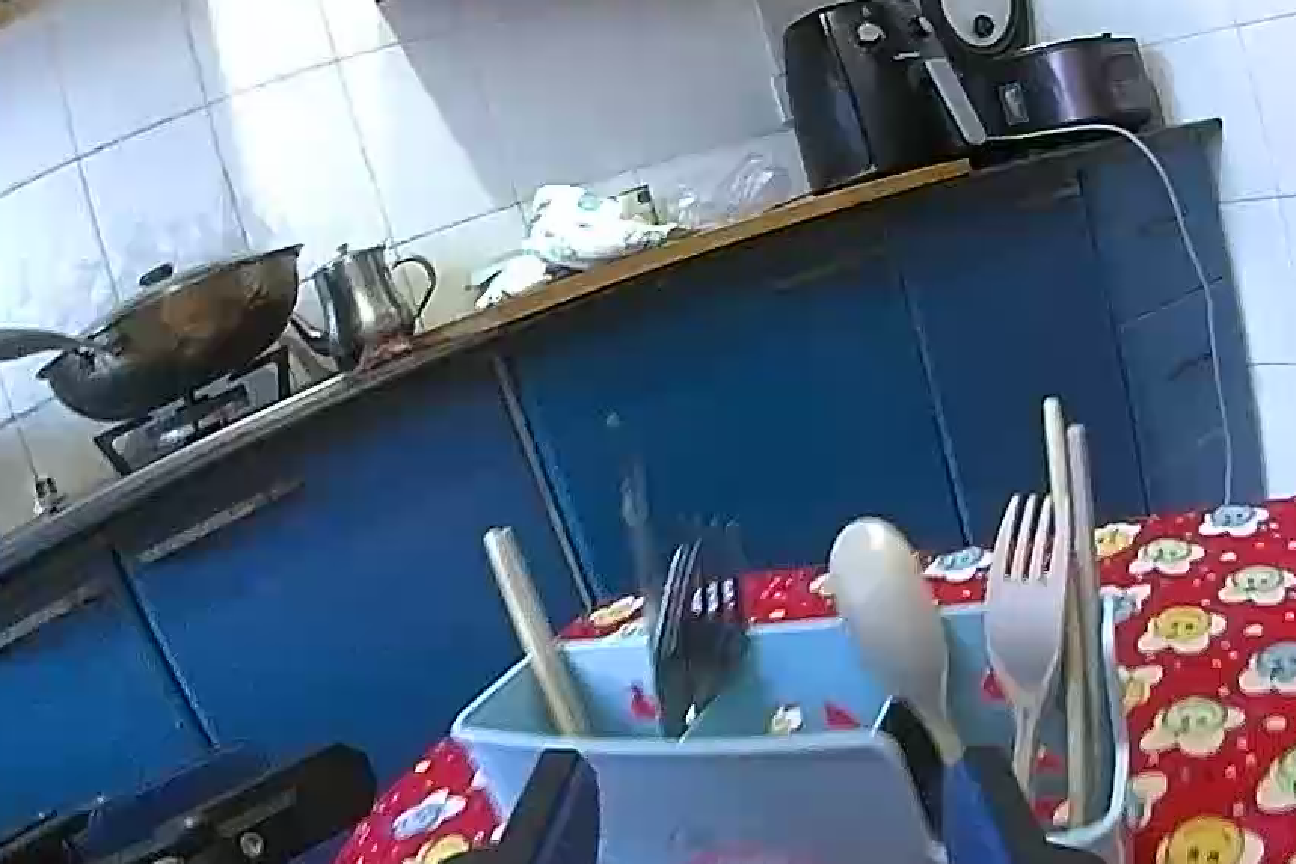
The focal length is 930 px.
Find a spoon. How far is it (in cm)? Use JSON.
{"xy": [886, 614], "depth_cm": 25.6}
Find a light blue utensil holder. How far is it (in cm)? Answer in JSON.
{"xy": [750, 833], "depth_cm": 22.8}
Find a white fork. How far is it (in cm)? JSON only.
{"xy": [1022, 606], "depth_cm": 24.0}
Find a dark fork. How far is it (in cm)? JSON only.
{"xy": [697, 629], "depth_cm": 27.4}
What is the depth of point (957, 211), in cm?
106.3
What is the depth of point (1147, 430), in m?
1.322
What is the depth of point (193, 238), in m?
1.026
